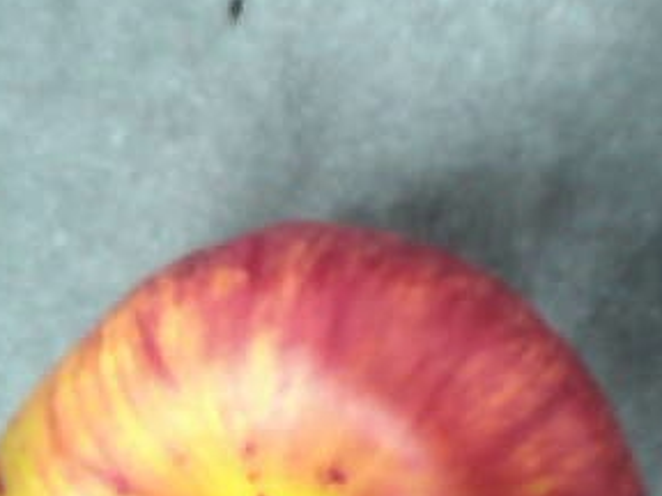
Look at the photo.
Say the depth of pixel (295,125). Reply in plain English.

About 16.4cm from the camera.

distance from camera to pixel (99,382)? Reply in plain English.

Maybe 9.8cm.

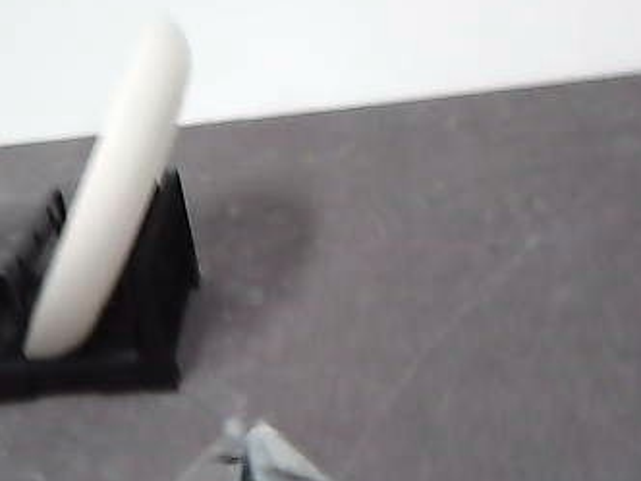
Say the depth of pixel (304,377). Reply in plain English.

About 45.2cm from the camera.

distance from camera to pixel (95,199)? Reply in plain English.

Maybe 38.1cm.

